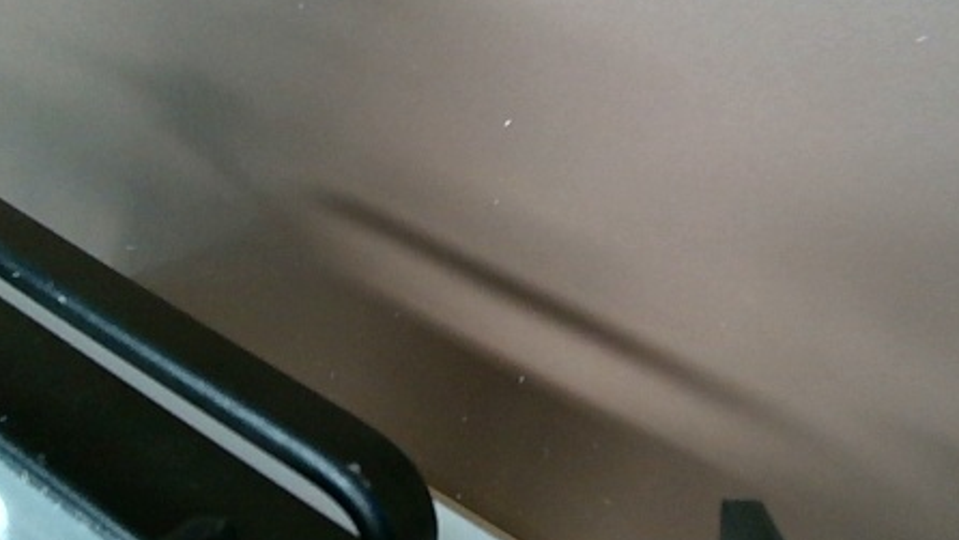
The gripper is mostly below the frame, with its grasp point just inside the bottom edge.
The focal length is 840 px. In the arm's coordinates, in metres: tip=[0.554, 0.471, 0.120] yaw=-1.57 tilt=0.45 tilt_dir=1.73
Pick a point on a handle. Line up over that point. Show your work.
Handle: pixel (349, 459)
Going straight down, the gripper lands at: (659, 335)
Gap right in the picture ≈ -0.016 m
Gap up in the picture ≈ 0.019 m, ignoring height (the point only appears below the landing spot because of the viewpoint)
Picture right, in the arm's axes = (cos(yaw), sin(yaw)) = (cos(-1.57), sin(-1.57)) = (0.001, -1.000)
Picture up, in the arm's axes = (-sin(yaw), cos(yaw)) = (1.000, 0.001)
Move = gap right × picture right + gap up × picture up = -0.016 × (0.001, -1.000) + 0.019 × (1.000, 0.001) = (0.019, 0.016) m
Target = tip + move = (0.554, 0.471) + (0.019, 0.016) = (0.573, 0.487) m
Distance to move = √(0.019² + 0.016²) = 0.025 m
Lined up already (within 0.02 m)? 0.025 ≥ 0.02, so no
